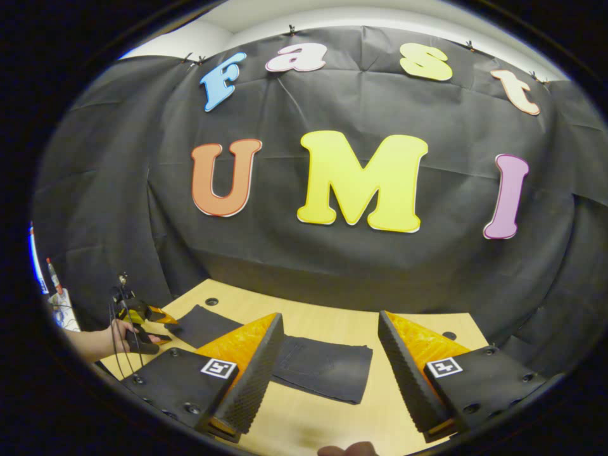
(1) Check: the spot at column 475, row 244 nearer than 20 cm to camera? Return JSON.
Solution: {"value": false}
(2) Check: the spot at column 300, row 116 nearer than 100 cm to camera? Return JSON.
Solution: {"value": true}
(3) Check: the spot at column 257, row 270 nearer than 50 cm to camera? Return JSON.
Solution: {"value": false}
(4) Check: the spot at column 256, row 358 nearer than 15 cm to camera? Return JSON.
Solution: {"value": true}
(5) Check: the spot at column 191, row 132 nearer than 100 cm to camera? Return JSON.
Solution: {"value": true}
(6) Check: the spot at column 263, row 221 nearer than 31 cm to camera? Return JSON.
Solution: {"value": false}
